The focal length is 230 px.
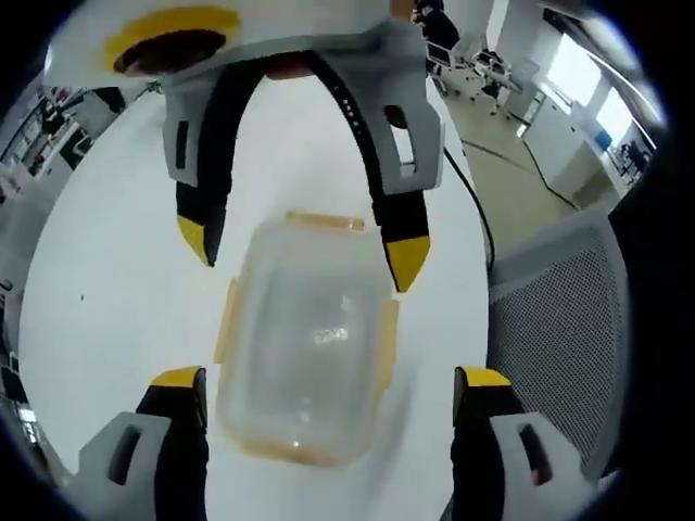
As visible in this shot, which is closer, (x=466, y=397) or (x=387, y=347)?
(x=466, y=397)

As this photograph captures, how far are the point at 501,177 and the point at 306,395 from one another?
2.061 m

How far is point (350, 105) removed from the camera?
2.53 inches

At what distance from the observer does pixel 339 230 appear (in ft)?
0.839

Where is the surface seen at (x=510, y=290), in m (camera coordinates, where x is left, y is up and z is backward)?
(-0.215, -0.035, -0.231)

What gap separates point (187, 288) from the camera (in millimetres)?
220

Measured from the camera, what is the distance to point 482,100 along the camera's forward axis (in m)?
2.102

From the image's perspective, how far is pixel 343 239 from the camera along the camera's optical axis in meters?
0.252

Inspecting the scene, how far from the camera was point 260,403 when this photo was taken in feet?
0.591

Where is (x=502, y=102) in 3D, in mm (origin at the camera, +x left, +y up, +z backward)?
(-2199, 2179, -1949)

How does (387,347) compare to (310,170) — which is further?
(310,170)

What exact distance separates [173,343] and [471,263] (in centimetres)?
36.1

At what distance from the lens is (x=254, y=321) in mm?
212

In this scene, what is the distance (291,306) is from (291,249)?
2.48 inches

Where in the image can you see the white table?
(119, 316)

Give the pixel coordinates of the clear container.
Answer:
(306, 356)

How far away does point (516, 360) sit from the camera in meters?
0.196

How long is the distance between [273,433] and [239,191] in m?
0.287

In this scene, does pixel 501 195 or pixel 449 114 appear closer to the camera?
pixel 449 114
